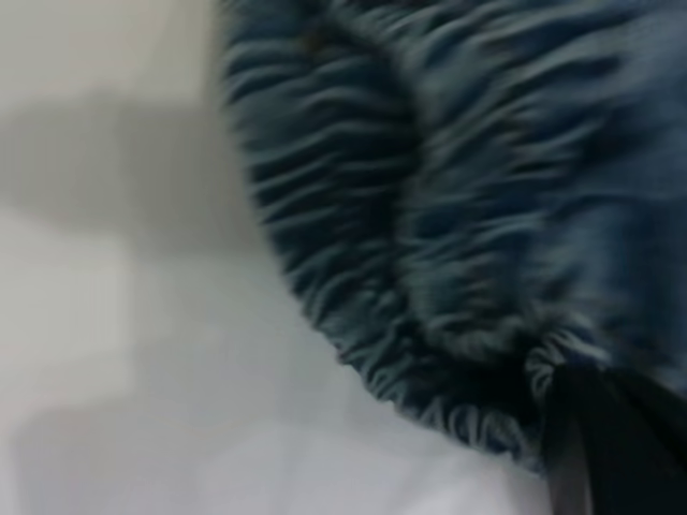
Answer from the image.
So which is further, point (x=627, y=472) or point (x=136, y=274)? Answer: point (x=136, y=274)
